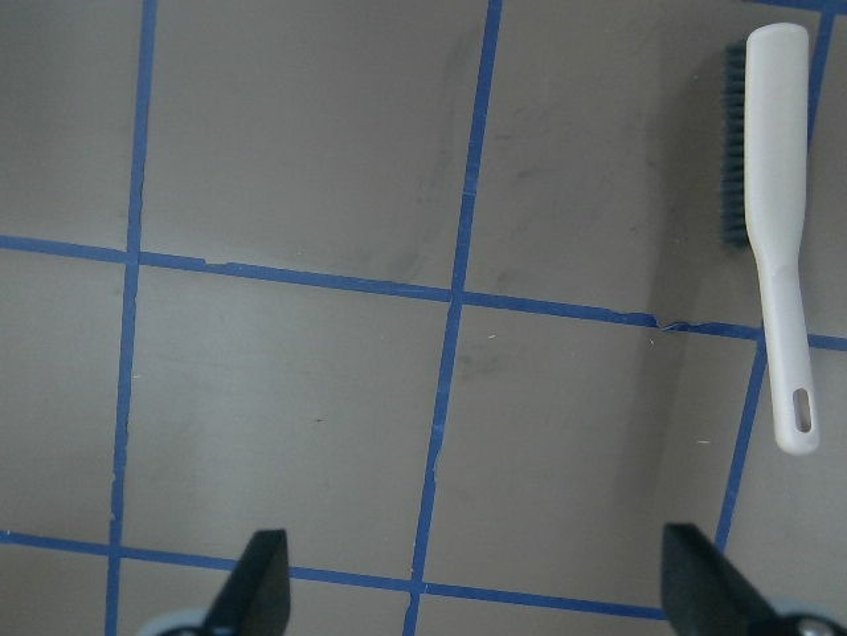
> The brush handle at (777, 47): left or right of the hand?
Hmm, right.
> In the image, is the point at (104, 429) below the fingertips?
No.
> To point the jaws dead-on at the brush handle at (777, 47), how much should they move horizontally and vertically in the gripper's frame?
You'd move 210 millimetres right and 208 millimetres up.
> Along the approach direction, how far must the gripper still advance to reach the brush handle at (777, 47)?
Close to 244 millimetres.
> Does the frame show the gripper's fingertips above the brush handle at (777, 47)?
No.
